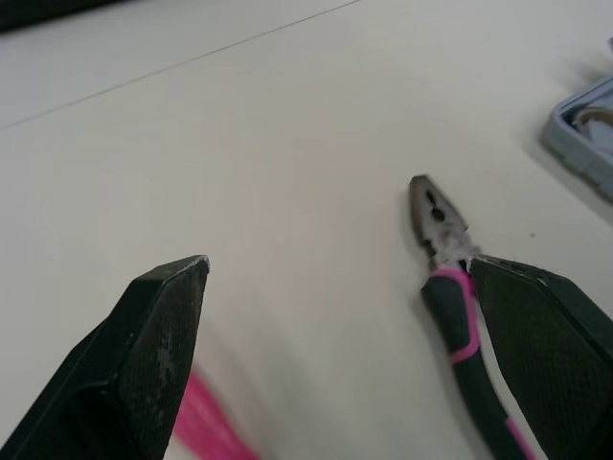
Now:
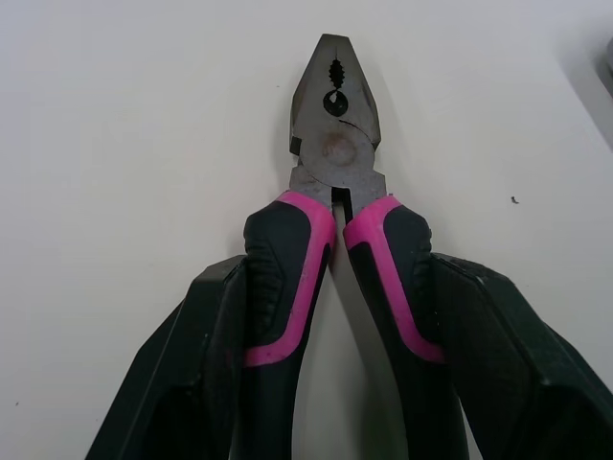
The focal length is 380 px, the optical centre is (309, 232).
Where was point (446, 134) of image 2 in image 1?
[482, 208]
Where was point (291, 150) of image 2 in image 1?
[421, 246]
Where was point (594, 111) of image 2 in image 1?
[550, 169]
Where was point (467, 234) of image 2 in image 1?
[518, 259]
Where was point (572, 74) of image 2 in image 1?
[529, 152]
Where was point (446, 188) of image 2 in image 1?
[496, 237]
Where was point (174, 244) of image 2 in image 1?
[381, 313]
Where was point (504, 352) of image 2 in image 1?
on the gripper
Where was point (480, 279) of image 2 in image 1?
on the gripper
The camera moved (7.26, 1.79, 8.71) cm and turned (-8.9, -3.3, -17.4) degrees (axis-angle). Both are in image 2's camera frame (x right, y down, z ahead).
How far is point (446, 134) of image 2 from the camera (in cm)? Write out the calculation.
In image 1: (482, 208)
Lens distortion: small
With the camera's turn undone = (482, 208) rotated by (8.9, 3.3, 17.4) degrees = (519, 206)
Disparity in x = 519 - 446 = 73 px
Pixels from centre = 519 - 309 = 210 px
Depth = (focal length * move right - pixels from centre * move ahead) / disparity = (380 * 7.26 - 210 * 8.71) / 73 = (2758.8 - 1829.1) / 73 = 929.7 / 73 = 12.7 cm
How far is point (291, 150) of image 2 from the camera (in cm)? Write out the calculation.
In image 1: (421, 246)
Lens distortion: small
With the camera's turn undone = (421, 246) rotated by (8.9, 3.3, 17.4) degrees = (444, 224)
Disparity in x = 444 - 291 = 153 px
Pixels from centre = 444 - 309 = 135 px
Depth = (focal length * move right - pixels from centre * move ahead) / disparity = (380 * 7.26 - 135 * 8.71) / 153 = (2758.8 - 1175.85) / 153 = 1582.95 / 153 = 10.3 cm
